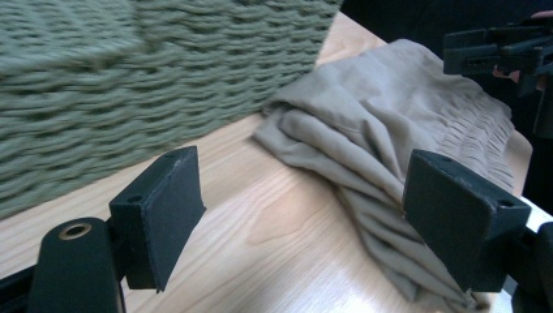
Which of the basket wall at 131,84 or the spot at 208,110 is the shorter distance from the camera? basket wall at 131,84
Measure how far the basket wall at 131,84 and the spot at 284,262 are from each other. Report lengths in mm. 116
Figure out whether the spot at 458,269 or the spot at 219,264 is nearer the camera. spot at 458,269
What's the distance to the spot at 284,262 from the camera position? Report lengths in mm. 152
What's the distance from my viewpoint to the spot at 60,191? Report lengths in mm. 136
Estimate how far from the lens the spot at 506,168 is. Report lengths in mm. 246
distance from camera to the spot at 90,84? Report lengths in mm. 113
